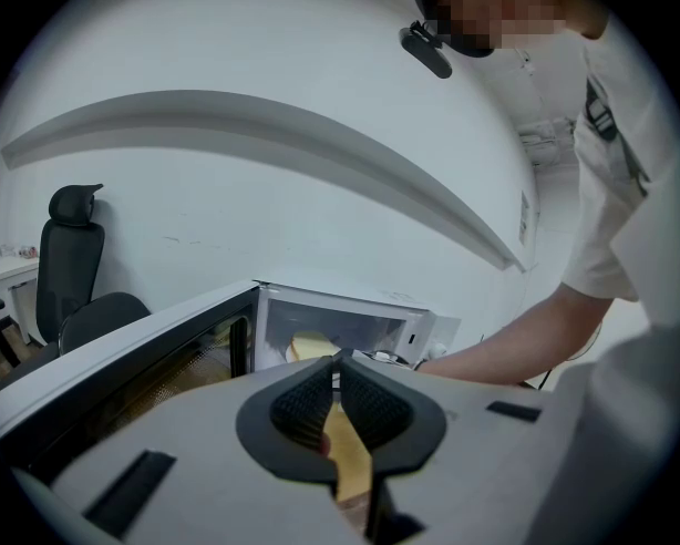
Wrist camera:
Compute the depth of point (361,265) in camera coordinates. That's 76.6 centimetres.
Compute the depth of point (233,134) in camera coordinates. That's 45.6 centimetres.
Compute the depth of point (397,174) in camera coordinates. That's 70.7 centimetres.
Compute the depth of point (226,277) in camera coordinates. That's 56.3 centimetres.
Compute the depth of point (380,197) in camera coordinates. That's 73.4 centimetres.
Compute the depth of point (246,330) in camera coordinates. That's 23.8 centimetres.
